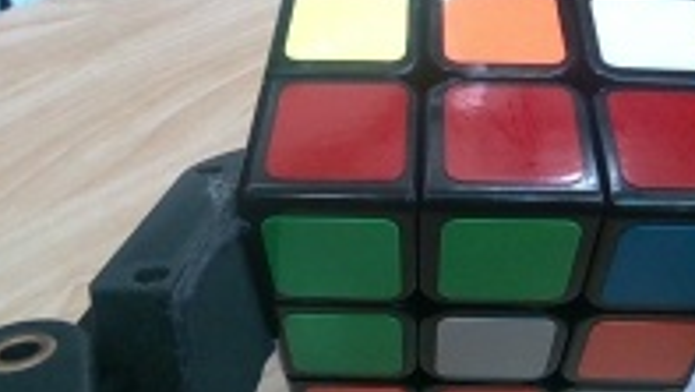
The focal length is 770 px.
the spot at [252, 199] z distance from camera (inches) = 2.9
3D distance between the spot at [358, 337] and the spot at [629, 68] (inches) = 1.7
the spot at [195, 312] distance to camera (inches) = 2.7
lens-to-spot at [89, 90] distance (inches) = 14.0
